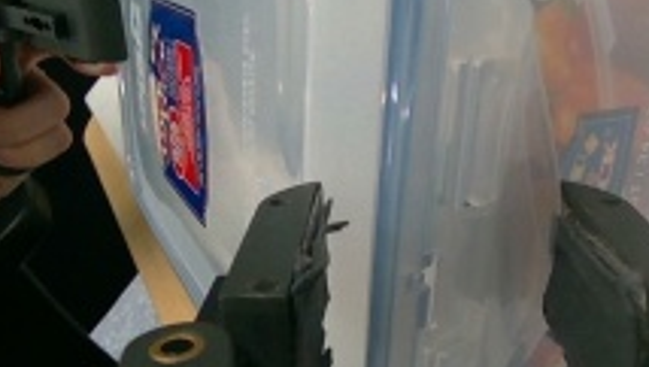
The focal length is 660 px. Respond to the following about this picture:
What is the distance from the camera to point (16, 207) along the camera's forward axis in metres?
0.42

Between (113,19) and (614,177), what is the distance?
181 mm

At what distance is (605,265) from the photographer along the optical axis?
7.6 centimetres

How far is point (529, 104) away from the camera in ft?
0.29

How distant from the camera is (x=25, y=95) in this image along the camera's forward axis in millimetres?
321

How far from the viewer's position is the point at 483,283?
0.09 meters

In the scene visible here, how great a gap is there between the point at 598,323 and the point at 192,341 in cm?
4.8

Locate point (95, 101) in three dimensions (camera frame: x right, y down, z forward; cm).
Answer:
(-16.6, -5.9, 49.8)

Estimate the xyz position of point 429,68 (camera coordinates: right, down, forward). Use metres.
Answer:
(0.013, -0.014, 0.079)

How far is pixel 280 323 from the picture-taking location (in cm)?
7.1

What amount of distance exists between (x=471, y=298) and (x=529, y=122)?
2.6cm

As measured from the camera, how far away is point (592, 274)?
0.261ft

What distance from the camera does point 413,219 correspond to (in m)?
0.09

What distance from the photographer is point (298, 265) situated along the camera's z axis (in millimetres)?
78

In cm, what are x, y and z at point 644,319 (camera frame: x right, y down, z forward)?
(3.4, 1.5, 6.8)
